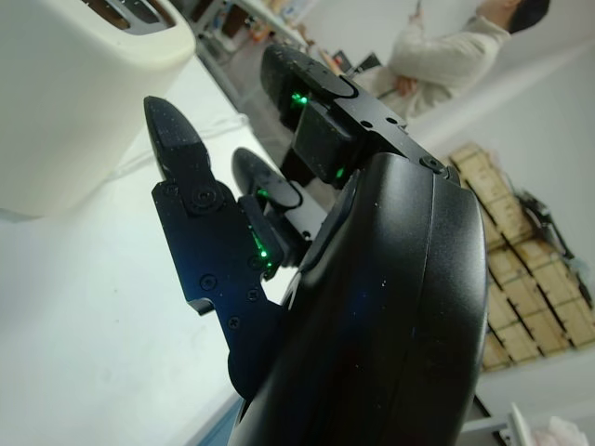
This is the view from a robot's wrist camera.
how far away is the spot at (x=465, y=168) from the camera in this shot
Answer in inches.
118 in
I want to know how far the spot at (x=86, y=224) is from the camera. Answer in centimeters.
24 cm
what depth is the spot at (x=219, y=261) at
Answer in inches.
3 in
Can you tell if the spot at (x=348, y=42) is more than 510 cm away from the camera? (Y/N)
N
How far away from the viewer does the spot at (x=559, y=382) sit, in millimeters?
2818 mm
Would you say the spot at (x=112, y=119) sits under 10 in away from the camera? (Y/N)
Y
